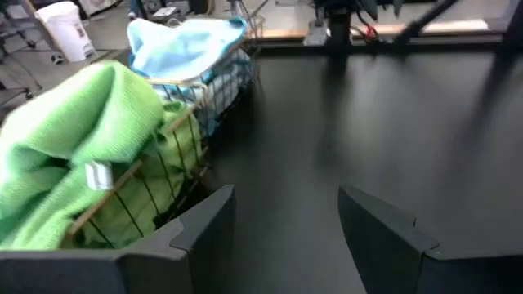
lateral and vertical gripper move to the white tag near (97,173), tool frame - Left 13.9 cm, down 3.1 cm
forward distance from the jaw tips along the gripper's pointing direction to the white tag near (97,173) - 8.8 cm
